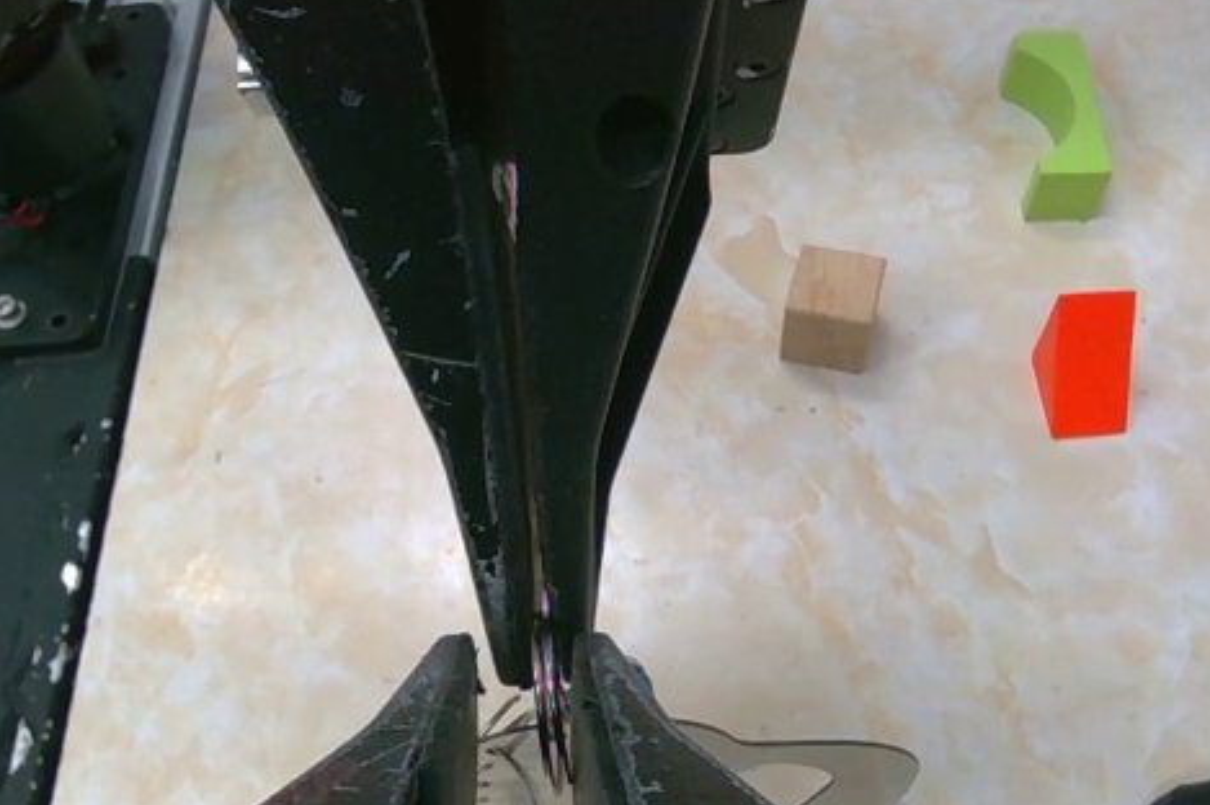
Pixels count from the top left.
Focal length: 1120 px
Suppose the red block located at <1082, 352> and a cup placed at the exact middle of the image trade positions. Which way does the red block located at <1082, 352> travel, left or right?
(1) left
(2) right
1
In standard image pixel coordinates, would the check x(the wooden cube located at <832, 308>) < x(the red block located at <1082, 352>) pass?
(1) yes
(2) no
1
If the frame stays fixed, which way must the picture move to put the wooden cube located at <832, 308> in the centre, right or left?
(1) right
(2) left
2
